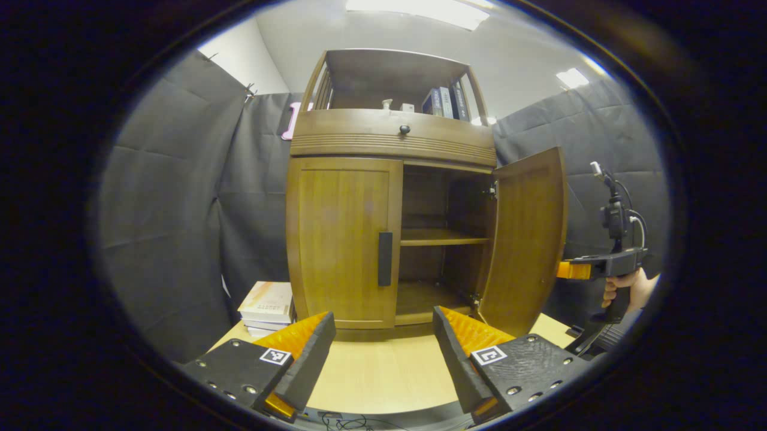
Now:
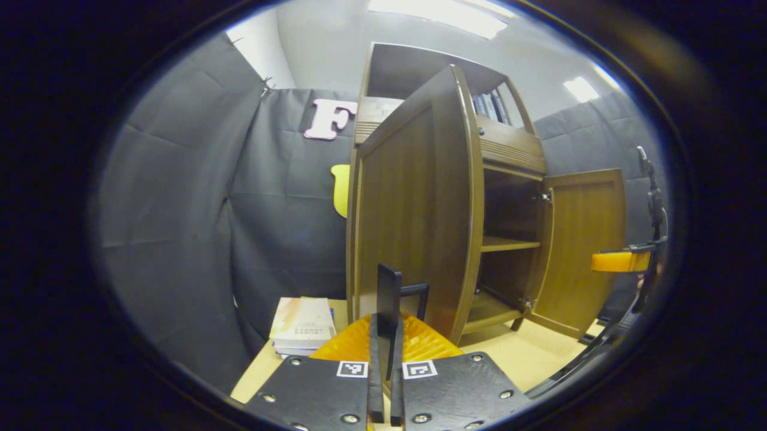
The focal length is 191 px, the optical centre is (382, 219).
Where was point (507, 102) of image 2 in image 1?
[467, 94]
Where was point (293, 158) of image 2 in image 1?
[272, 159]
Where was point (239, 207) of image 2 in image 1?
[226, 205]
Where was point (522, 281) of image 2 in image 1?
[474, 278]
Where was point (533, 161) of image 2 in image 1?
[478, 154]
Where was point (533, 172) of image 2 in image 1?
[478, 164]
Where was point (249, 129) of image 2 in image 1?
[233, 135]
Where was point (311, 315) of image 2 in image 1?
[276, 295]
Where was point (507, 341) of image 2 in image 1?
hidden
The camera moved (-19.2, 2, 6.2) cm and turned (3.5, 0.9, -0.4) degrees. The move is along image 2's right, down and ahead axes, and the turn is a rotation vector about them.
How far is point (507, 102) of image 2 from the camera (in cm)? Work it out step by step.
Same point in image 1: (467, 94)
Lens distortion: too large to triangulate
Depth ≈ 56.3 cm
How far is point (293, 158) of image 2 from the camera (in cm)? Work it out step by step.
Same point in image 1: (272, 159)
Lens distortion: too large to triangulate
Depth ≈ 88.1 cm
